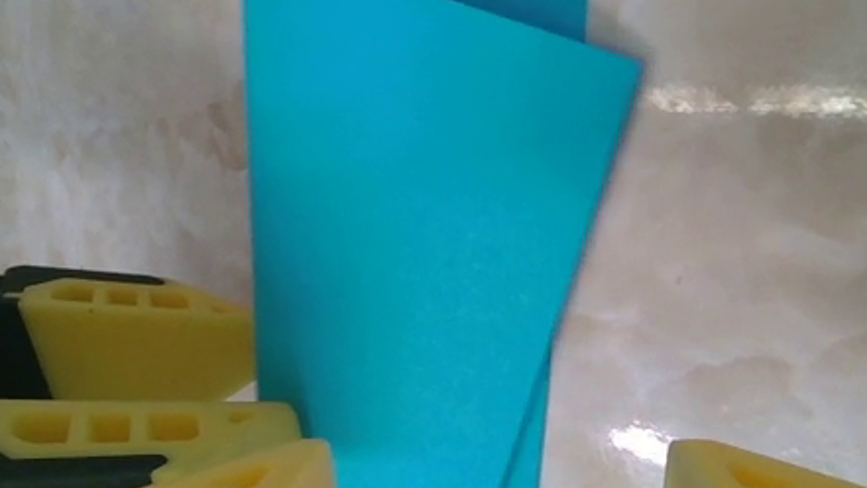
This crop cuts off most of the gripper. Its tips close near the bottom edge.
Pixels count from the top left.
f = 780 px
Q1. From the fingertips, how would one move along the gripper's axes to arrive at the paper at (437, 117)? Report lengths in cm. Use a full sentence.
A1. The fingertips need to go 1.2 centimeters left, 1.6 centimeters up and 7.9 centimeters forward.

